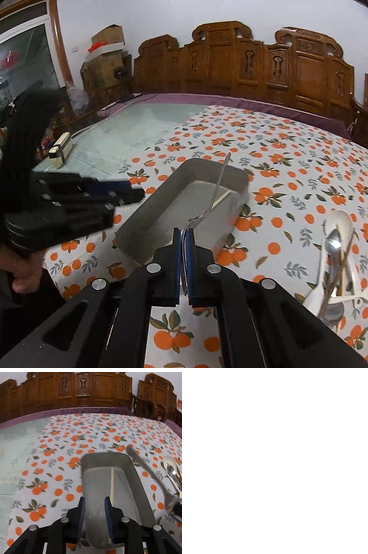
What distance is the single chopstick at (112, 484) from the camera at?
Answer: It's about 25.6 cm away.
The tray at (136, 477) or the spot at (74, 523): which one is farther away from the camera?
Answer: Probably the tray at (136, 477).
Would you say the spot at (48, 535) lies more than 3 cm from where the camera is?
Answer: Yes
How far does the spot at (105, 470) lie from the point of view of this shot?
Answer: 28.6 cm, roughly.
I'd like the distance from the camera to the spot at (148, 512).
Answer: 16.2 cm from the camera.
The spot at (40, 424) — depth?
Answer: It's 52.2 cm away.
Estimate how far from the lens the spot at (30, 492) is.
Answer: 23.2 cm.
